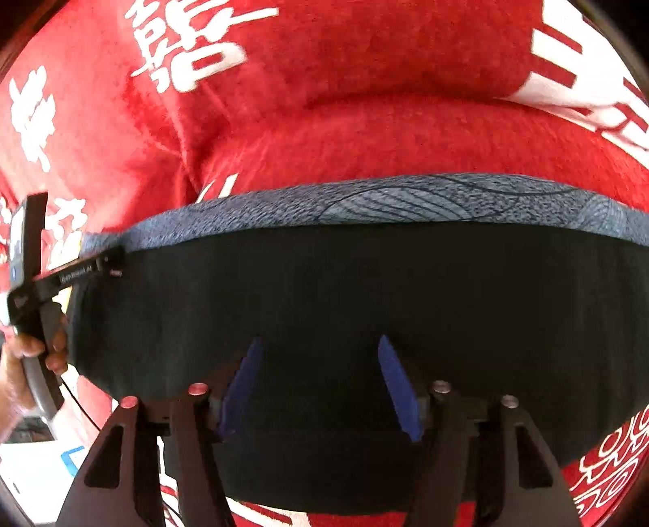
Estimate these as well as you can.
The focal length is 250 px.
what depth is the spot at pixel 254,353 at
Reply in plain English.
It's about 106 mm away.
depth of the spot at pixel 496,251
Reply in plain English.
106 mm from the camera.
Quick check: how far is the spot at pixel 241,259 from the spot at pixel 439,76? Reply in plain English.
Close to 185 mm.
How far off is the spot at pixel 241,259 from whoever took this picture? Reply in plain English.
I'd estimate 152 mm.
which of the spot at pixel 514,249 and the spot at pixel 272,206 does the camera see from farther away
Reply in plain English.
The spot at pixel 272,206, it's more distant.
